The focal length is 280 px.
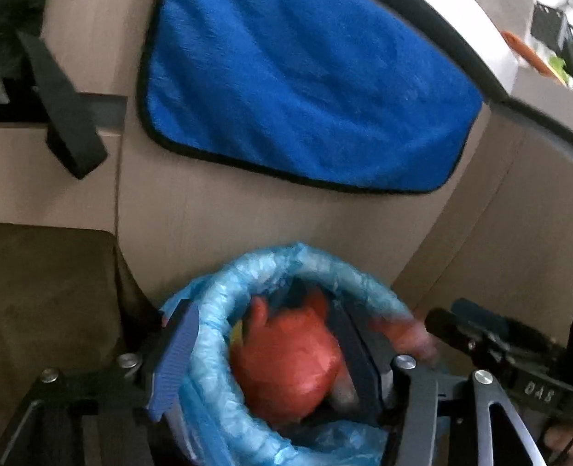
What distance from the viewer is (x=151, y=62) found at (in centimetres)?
14.2

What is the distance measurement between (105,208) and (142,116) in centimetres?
9.0

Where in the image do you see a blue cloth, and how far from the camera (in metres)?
[292,72], 0.180 metres

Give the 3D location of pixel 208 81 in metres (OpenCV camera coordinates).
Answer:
(-0.050, -0.099, 0.161)

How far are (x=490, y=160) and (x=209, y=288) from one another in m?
0.384

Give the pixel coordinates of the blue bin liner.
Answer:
(219, 417)

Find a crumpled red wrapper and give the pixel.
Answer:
(288, 366)

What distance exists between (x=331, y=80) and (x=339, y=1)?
0.216ft

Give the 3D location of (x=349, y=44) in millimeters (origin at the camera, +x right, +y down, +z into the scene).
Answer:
(50, -142, 178)

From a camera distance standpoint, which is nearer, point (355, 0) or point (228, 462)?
point (228, 462)

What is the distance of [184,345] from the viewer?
0.095m

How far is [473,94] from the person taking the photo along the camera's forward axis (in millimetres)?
256

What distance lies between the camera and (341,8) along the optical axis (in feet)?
0.518

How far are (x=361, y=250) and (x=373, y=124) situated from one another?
176mm

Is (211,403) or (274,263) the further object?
(274,263)

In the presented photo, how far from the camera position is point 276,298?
28.0 cm

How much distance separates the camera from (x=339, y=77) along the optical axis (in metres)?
0.193

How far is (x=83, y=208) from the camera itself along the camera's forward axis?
195mm

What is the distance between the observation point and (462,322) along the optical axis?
0.486 ft

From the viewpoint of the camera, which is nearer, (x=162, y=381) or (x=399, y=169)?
(x=162, y=381)
